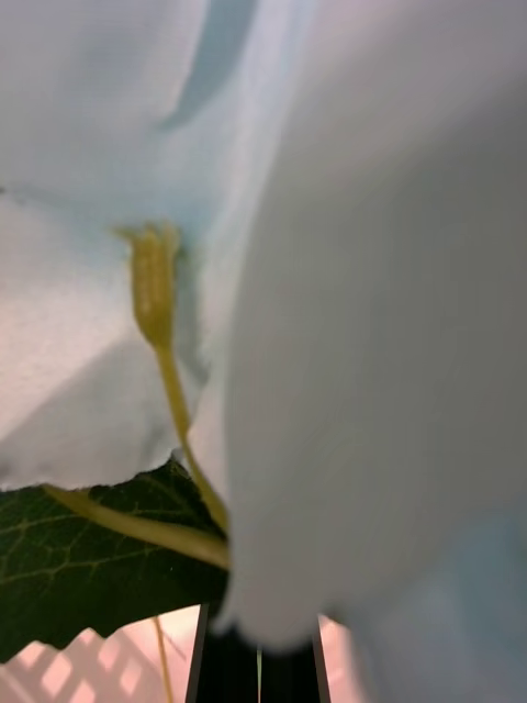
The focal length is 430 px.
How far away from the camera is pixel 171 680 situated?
34.5cm

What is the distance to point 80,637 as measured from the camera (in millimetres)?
313

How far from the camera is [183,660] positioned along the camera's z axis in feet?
1.129

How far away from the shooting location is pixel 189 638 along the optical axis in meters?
0.342

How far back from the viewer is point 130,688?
0.317 meters
